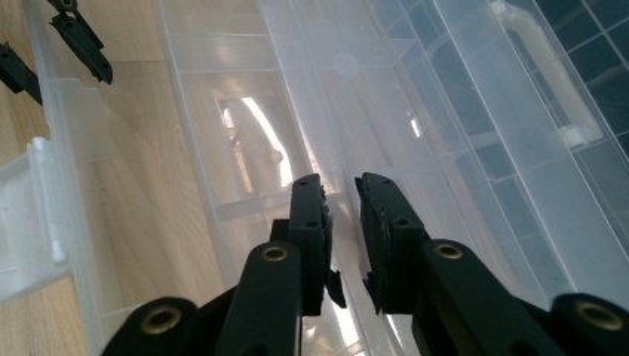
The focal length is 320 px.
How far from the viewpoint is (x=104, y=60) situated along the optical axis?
0.205m

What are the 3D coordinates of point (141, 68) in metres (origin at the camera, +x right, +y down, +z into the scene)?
(-0.157, -0.101, 0.292)

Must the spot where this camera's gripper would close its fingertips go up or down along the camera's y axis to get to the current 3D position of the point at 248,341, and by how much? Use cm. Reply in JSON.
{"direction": "down", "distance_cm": 1.7}

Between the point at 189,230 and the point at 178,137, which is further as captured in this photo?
the point at 178,137

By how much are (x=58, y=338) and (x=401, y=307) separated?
0.761 ft

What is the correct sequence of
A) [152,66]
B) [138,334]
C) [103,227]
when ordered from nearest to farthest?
[138,334] < [103,227] < [152,66]

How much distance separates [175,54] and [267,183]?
0.511 ft

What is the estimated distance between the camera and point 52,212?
14.6 cm

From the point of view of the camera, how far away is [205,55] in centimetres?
32.4

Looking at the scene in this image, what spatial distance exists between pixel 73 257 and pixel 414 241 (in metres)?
0.149

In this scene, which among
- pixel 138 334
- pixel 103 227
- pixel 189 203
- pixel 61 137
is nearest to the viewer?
pixel 138 334

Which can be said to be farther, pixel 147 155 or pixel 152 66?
pixel 152 66

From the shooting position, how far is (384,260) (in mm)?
79

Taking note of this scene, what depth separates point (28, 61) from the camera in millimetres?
257

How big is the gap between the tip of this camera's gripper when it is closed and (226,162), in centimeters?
20.1

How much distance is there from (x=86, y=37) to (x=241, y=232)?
0.171 meters

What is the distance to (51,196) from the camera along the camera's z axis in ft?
0.485

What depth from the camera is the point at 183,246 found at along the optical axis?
0.828 feet

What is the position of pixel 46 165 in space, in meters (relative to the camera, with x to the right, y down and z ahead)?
(-0.127, -0.007, 0.152)

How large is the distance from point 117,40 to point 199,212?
179 millimetres

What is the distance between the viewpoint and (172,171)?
0.886 ft

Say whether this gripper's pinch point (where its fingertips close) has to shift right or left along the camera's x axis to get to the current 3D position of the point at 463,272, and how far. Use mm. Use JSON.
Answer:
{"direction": "right", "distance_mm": 21}

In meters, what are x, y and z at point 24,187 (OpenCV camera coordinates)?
(-0.155, 0.005, 0.171)

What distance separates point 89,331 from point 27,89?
14.0 cm

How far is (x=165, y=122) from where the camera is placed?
283 mm

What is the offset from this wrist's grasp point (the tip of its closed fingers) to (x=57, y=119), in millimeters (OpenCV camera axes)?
(-139, -38, 49)
